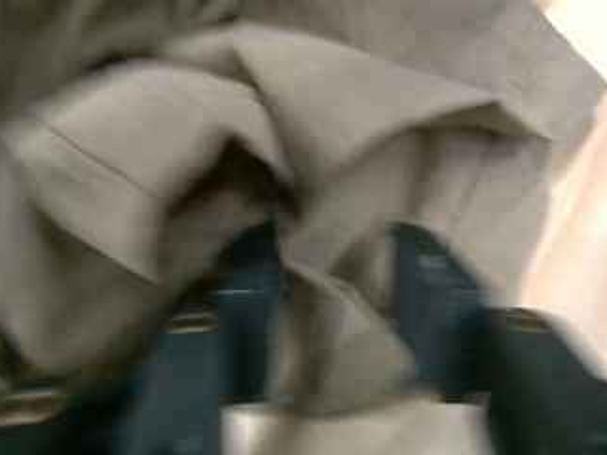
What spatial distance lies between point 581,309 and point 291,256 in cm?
8.0

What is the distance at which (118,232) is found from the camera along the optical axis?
92mm

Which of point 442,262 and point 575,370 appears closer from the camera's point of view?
point 575,370

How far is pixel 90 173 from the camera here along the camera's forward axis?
0.090m

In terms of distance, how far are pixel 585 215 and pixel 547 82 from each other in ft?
0.170

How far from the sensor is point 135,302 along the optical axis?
0.319 feet

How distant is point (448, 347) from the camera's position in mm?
75

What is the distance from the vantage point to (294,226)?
0.369 feet

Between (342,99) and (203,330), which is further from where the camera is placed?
(342,99)

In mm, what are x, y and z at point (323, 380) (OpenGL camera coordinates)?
(5, -36, -97)

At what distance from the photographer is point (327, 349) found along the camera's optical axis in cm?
9.7

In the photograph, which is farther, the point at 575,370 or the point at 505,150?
the point at 505,150

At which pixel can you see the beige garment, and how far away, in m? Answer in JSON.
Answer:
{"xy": [317, 313], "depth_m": 0.101}

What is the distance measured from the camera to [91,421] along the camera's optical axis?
0.186 ft

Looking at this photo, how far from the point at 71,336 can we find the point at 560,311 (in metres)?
0.124

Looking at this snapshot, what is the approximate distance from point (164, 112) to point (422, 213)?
0.260 feet

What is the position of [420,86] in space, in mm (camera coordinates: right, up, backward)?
(34, 41, -119)

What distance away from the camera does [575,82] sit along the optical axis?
0.141 meters
